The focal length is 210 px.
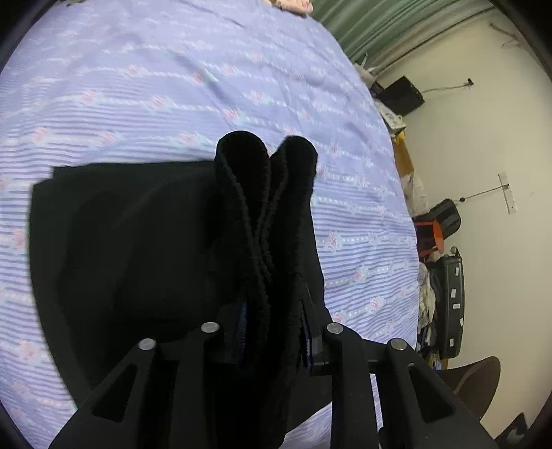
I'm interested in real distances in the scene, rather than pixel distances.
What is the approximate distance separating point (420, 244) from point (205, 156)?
160.4cm

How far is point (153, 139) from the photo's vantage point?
17.3 centimetres

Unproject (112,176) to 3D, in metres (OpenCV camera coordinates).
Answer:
(-0.140, -0.050, 0.142)

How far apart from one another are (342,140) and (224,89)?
217 millimetres

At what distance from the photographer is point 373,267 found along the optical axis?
0.990ft

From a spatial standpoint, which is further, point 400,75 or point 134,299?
point 400,75

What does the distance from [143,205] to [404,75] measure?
2520mm

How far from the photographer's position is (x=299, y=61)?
0.353 meters

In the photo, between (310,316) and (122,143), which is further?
(122,143)

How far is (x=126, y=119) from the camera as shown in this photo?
0.158 meters

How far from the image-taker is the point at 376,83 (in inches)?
61.07

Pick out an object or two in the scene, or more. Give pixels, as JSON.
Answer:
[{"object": "black suitcase", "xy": [452, 304]}, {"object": "pants", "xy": [266, 193]}]

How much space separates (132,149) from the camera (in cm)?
16.0

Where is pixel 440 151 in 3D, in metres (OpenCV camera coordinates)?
(1.491, -0.738, 1.351)

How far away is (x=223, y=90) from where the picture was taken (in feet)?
0.741

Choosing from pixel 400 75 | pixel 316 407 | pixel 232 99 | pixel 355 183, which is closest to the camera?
pixel 316 407

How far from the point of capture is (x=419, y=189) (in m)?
1.285

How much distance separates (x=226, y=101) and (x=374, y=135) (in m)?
0.366
